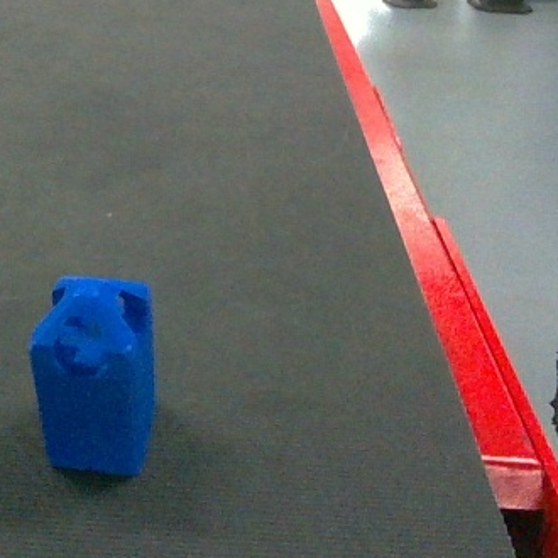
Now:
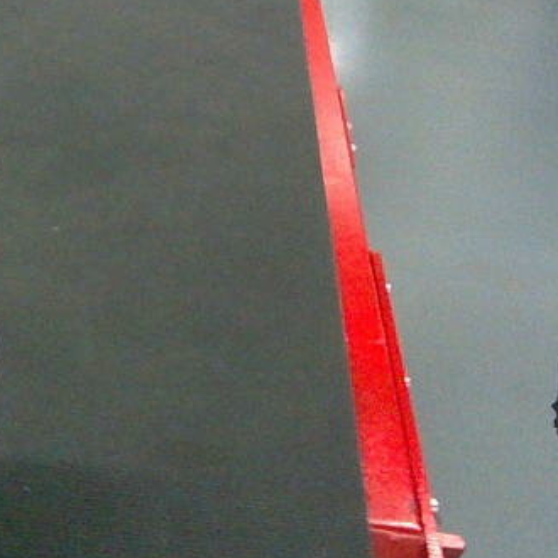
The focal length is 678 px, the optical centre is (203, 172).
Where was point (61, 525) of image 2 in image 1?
[149, 472]
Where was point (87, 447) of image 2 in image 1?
[167, 399]
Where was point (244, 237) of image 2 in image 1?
[301, 213]
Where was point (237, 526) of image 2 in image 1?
[339, 466]
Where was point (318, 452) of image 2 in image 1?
[414, 393]
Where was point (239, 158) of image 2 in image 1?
[284, 149]
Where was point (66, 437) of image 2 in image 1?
hidden
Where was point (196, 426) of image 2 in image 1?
[280, 376]
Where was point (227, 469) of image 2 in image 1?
[319, 413]
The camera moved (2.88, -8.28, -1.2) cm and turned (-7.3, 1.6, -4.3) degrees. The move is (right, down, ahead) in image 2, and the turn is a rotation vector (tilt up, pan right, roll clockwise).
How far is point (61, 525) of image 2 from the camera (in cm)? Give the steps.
Match in image 1: (149, 472)
Lens distortion: small
Corrected for the turn = (149, 472) rotated by (7.3, -1.6, 4.3) degrees = (115, 369)
Parallax in y = 369 − 525 = -156 px
Pixels from centre = 369 − 172 = 197 px
Depth = (focal length × move down − pixels from centre × move ahead) / parallax = (678 × (-8.28) − 197 × (-1.2)) / (-156) = (-5613.84 − (-236.4)) / (-156) = -5377.44 / (-156) = 34.5 cm
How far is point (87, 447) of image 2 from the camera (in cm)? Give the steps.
Match in image 1: (167, 399)
Lens distortion: small
Corrected for the turn = (167, 399) rotated by (7.3, -1.6, 4.3) degrees = (136, 303)
Parallax in y = 303 − 447 = -144 px
Pixels from centre = 303 − 172 = 131 px
Depth = (focal length × move down − pixels from centre × move ahead) / parallax = (678 × (-8.28) − 131 × (-1.2)) / (-144) = (-5613.84 − (-157.2)) / (-144) = -5456.64 / (-144) = 37.9 cm
